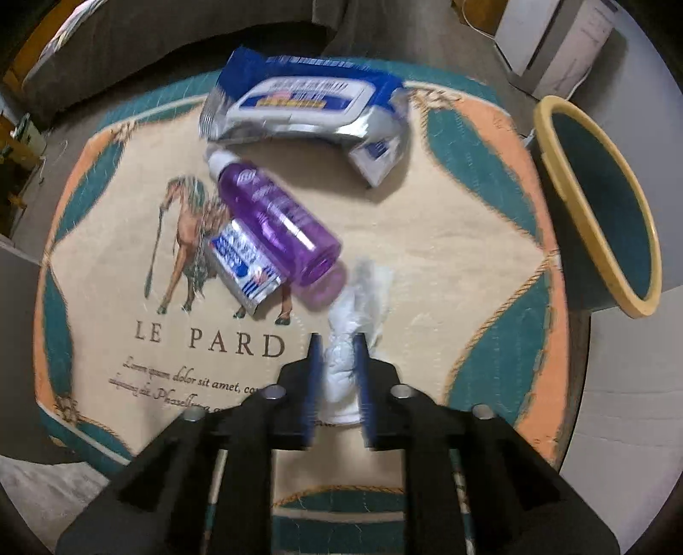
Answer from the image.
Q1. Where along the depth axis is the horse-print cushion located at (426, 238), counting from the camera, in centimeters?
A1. It's roughly 15.4 cm from the lens.

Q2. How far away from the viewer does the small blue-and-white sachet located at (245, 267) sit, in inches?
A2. It's about 5.6 in away.

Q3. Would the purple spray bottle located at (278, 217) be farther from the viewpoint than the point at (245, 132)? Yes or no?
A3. no

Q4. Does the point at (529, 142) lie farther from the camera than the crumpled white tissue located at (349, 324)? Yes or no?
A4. yes

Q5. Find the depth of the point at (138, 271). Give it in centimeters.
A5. It's 15.3 cm away.

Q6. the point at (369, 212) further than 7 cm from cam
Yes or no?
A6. yes

